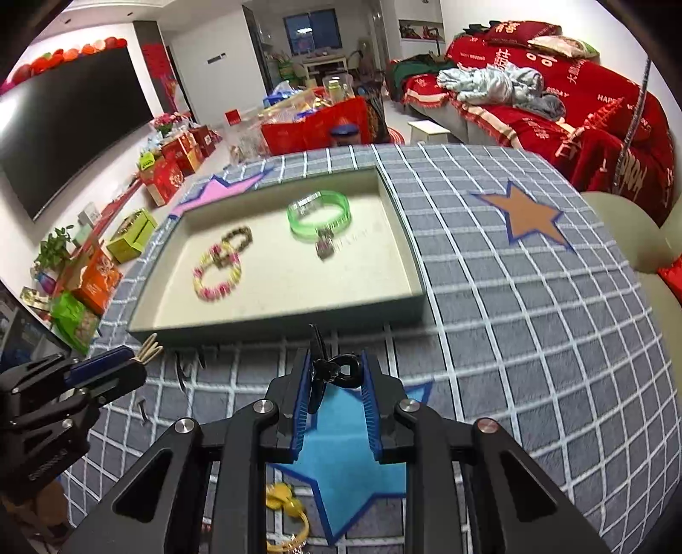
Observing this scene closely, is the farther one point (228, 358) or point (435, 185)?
point (435, 185)

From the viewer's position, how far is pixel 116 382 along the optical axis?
109mm

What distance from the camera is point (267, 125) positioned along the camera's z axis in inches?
26.81

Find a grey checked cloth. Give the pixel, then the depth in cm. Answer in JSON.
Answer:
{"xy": [533, 320], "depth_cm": 18.3}

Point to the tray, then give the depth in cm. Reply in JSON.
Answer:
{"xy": [277, 324], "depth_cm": 19.9}

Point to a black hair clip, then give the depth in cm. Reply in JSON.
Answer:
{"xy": [330, 371], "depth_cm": 12.0}

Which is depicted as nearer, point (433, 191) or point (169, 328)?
point (169, 328)

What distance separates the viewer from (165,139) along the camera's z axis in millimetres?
1887

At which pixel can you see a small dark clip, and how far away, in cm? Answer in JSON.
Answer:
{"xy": [143, 409], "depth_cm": 18.8}

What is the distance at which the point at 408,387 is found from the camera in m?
0.17

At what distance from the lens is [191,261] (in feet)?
1.01

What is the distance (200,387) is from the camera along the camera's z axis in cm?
19.8

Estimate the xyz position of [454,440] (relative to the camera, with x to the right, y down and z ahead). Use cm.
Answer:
(3.7, 4.6, 6.6)

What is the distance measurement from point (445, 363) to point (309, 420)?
0.11m

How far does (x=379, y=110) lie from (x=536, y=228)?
2.743 feet

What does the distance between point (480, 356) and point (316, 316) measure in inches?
5.20

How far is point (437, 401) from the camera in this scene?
16.4cm

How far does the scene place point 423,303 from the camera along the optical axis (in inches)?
7.47

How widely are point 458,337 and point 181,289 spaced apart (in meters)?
0.30

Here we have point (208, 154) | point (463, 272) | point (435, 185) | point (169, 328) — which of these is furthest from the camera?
point (208, 154)

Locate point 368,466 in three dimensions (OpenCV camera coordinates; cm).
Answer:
(2.3, 11.6, 14.5)
